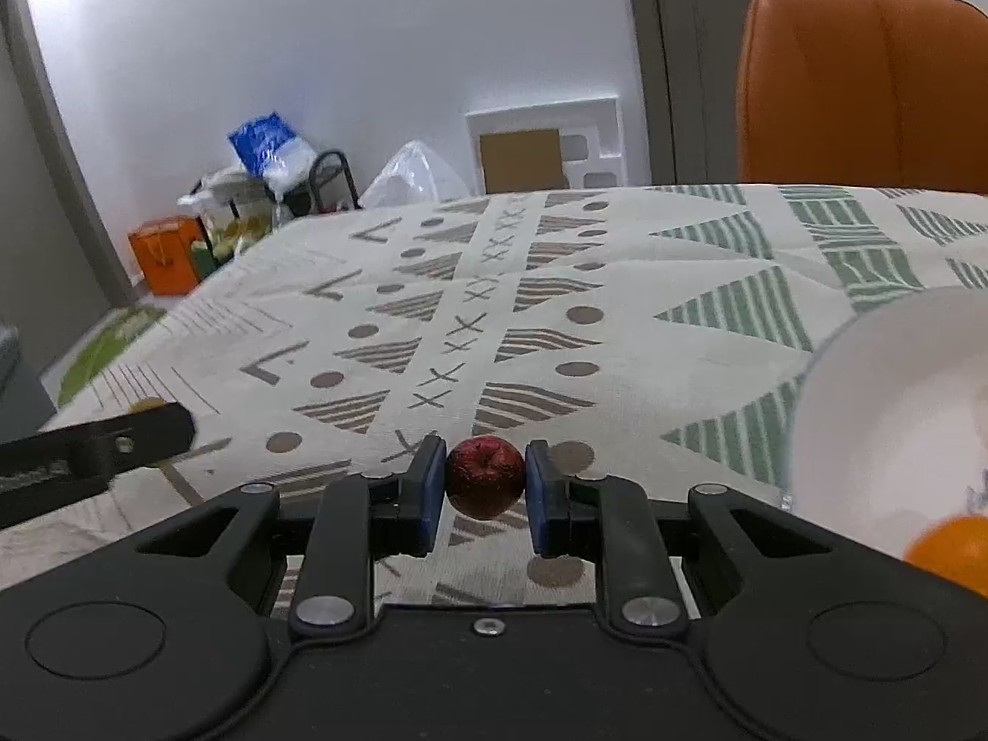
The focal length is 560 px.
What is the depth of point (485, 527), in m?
0.19
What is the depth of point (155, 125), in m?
1.97
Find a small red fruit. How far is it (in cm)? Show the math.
Position in the image: (483, 469)
Endpoints: (485, 436), (485, 519)
Apparent span = 519 − 436 = 83 px
Physical span ≈ 1.9 cm
Distance from the camera = focal length × physical span / apparent span = 560 × 1.9 / 83 = 12.8 cm
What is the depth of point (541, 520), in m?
0.10
